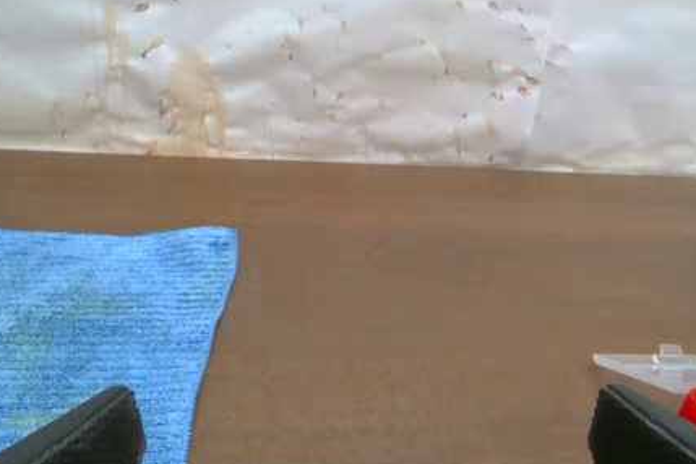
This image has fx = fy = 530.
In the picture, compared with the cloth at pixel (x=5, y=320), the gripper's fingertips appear lower.
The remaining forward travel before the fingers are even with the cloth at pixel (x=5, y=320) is 19.5 cm.
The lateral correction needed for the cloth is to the left.
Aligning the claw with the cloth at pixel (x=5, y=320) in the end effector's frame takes 24.4 cm left and 13.7 cm down.
